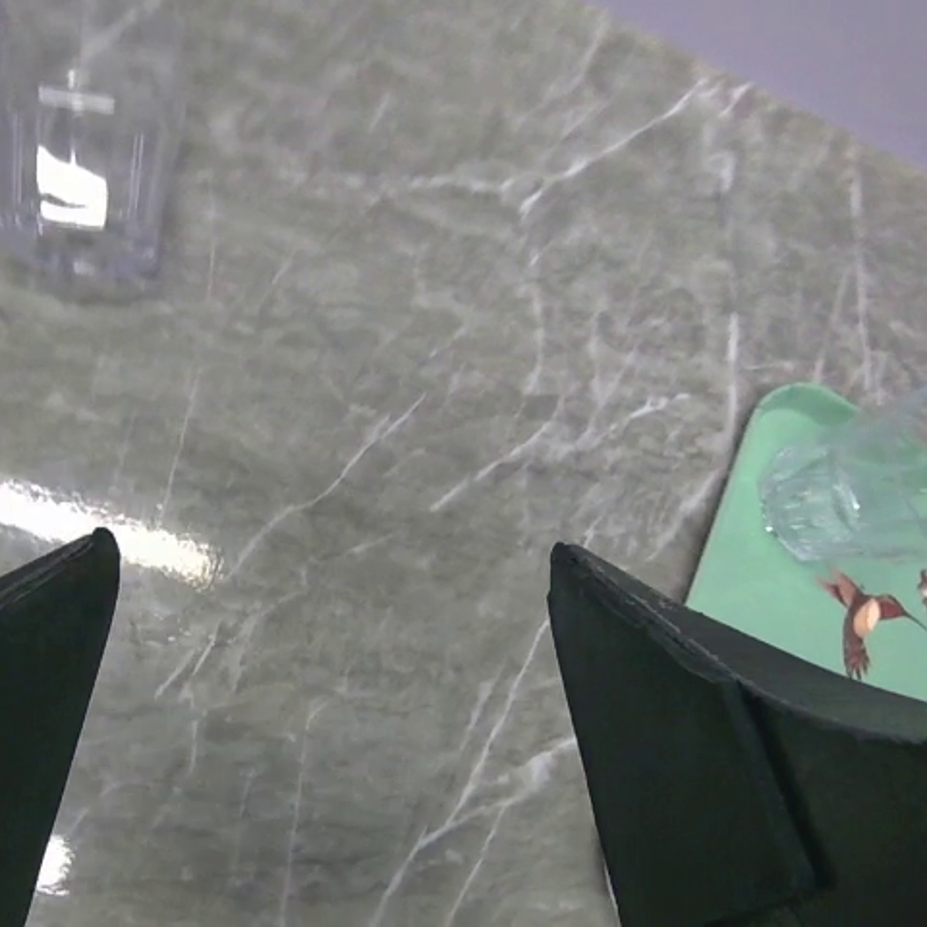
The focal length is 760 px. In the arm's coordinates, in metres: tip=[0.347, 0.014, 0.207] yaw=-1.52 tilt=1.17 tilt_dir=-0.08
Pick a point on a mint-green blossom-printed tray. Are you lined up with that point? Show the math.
Mint-green blossom-printed tray: at (893, 626)
Going straight down, the gripper lands at: (224, 620)
Error right in the image ~ 0.368 m
Error up in the image ~ 0.006 m
Image right, in the arm's axes = (cos(yaw), sin(yaw)) = (cos(-1.52), sin(-1.52)) = (0.051, -0.999)
Image up, in the arm's axes = (-sin(yaw), cos(yaw)) = (0.999, 0.051)
Move = error right * image right + error up * image up = 0.368 * (0.051, -0.999) + 0.006 * (0.999, 0.051) = (0.025, -0.367) m
Goal = tip + move = (0.347, 0.014) + (0.025, -0.367) = (0.372, -0.353) m
Length of the move = sqrt(0.025**2 + (-0.367)**2) = 0.368 m
Lined up (within 0.02 m)? 0.368 >= 0.02, so no
